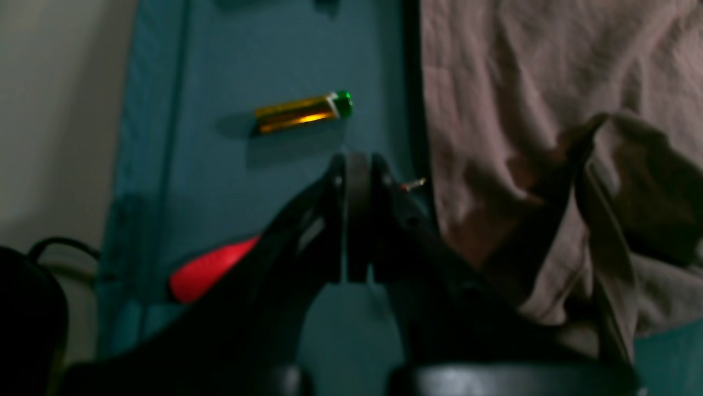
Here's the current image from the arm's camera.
distance from point (215, 87) to point (45, 152)?
a. 17.2 centimeters
b. 8.9 centimeters
b.
If I'm looking through this camera, how far away is point (574, 119)?
a. 3.9 centimeters
b. 18.4 centimeters
c. 10.9 centimeters
d. 6.5 centimeters
b.
Give me the range from the camera to point (156, 34).
a. 69.4 centimeters
b. 15.5 centimeters
c. 32.8 centimeters
b.
Less than 8 centimeters from the camera: is that where point (261, 78) is?
a. Yes
b. No
b.
Camera distance of point (170, 158)?
a. 31.9 centimeters
b. 7.3 centimeters
c. 3.5 centimeters
d. 15.3 centimeters
d.
Estimate the camera's range to point (45, 152).
a. 8.1 centimeters
b. 14.7 centimeters
b.
